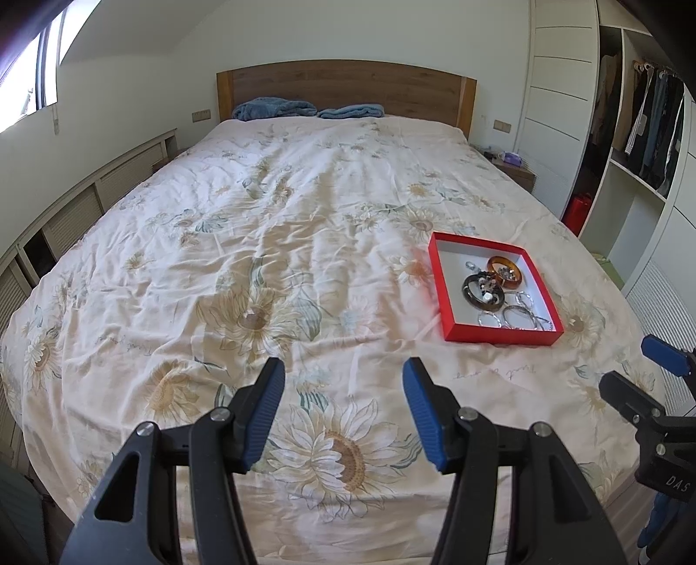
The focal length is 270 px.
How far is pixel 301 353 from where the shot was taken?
319 mm

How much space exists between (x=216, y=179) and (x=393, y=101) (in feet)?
4.655

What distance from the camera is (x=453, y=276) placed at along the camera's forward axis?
1.392ft

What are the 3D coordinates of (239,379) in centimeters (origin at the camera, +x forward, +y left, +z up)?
(28.4, 12.2, -10.1)

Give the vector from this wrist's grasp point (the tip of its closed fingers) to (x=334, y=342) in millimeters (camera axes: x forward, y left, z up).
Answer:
(200, 13, -28)

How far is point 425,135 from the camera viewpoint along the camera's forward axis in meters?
1.262

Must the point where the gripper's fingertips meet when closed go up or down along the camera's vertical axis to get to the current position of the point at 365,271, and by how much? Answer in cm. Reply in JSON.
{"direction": "up", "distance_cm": 7.0}

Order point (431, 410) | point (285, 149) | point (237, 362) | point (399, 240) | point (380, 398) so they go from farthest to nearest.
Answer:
1. point (285, 149)
2. point (399, 240)
3. point (237, 362)
4. point (380, 398)
5. point (431, 410)

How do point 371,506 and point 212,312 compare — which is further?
point 212,312

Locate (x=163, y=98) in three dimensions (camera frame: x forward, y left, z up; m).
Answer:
(1.257, 1.376, 1.470)

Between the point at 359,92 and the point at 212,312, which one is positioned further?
the point at 359,92

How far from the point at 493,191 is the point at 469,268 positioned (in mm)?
512

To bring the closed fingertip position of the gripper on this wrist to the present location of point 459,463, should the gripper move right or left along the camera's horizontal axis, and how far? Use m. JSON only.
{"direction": "right", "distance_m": 0.032}

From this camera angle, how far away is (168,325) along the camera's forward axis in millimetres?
316

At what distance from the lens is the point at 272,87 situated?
4.582 feet

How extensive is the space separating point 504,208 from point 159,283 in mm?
856

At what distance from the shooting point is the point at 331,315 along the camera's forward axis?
0.364m

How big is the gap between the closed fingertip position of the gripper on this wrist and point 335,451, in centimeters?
14.5

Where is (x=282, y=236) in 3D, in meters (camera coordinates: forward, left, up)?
(0.476, 0.115, 0.103)

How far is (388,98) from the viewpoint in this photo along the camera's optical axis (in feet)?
4.811

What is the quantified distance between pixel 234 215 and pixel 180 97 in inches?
75.07

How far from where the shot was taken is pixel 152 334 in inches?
11.96

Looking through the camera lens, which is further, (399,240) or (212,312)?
(399,240)

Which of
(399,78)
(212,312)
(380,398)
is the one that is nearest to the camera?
(380,398)

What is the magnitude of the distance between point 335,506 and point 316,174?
74.4 cm

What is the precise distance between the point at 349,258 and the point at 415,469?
345 millimetres

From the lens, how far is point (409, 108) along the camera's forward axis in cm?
150.5
